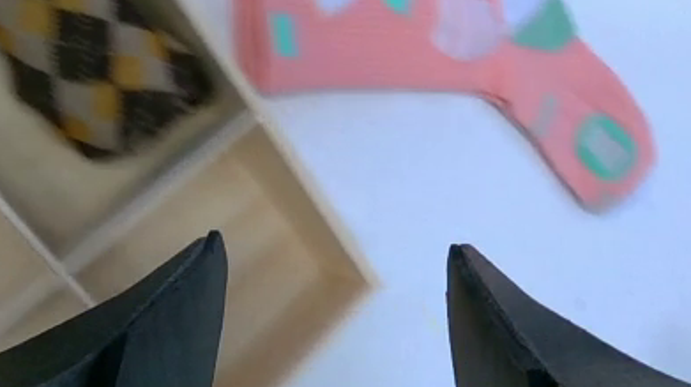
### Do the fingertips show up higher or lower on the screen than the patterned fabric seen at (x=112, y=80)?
Lower.

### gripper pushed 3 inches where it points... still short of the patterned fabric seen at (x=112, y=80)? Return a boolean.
True

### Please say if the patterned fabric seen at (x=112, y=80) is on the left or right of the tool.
Left.

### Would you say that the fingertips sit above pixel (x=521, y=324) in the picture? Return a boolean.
True.

